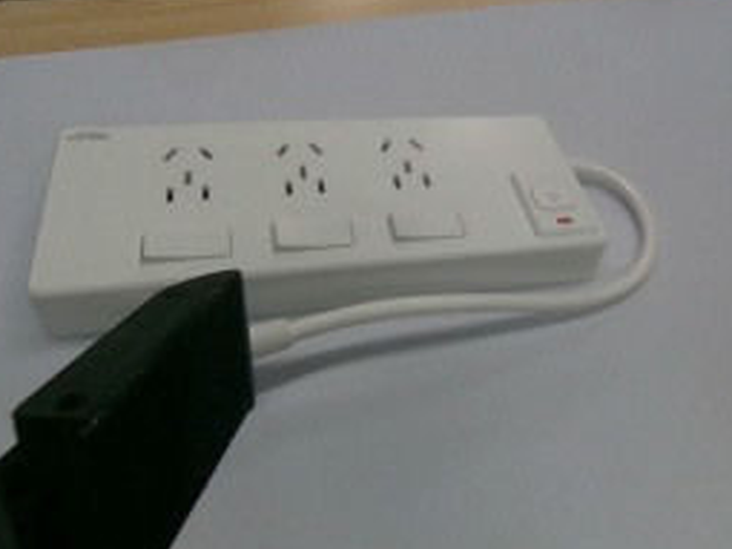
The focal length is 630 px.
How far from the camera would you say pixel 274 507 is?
200 millimetres

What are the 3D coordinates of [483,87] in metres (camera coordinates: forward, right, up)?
(0.353, 0.069, 0.108)

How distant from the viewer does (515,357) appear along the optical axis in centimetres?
23.8

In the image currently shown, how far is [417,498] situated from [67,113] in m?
0.24

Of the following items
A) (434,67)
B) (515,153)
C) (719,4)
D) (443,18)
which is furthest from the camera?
(719,4)

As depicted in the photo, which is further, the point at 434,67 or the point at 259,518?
the point at 434,67

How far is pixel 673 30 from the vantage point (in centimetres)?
42.3

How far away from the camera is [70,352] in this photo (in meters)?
0.23

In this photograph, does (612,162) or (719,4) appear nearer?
(612,162)

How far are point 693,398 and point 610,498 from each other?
2.32 inches

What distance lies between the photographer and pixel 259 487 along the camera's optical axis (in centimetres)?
20.4

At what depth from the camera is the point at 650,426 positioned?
0.22 meters

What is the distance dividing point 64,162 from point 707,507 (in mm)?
267

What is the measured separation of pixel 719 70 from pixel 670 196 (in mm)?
155

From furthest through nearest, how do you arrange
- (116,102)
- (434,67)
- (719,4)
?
(719,4) → (434,67) → (116,102)

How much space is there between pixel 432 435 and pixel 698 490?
0.10 meters

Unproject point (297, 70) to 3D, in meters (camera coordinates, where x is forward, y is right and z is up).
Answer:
(0.348, -0.037, 0.112)

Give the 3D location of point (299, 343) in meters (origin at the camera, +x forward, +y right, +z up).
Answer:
(0.237, -0.023, -0.025)

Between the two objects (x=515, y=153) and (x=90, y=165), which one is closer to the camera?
(x=90, y=165)

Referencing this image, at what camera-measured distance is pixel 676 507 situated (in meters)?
0.20

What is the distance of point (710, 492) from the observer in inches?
8.09

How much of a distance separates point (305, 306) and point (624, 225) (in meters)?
0.16

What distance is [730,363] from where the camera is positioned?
241 millimetres
